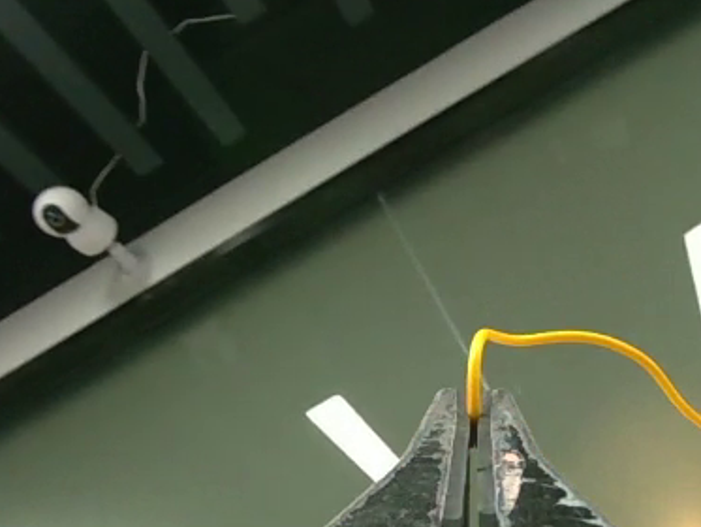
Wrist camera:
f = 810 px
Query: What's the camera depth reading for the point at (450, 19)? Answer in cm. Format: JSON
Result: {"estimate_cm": 145}
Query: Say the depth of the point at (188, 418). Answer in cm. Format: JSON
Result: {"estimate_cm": 123}
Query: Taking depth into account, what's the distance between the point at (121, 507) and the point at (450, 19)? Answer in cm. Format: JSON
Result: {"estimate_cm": 95}
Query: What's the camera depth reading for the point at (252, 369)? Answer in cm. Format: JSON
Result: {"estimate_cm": 123}
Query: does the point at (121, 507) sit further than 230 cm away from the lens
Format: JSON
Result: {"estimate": false}
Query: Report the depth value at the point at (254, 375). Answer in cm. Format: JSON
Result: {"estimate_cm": 122}
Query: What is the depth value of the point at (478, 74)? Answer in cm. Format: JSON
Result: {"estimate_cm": 138}
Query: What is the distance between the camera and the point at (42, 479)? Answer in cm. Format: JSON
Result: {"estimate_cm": 128}
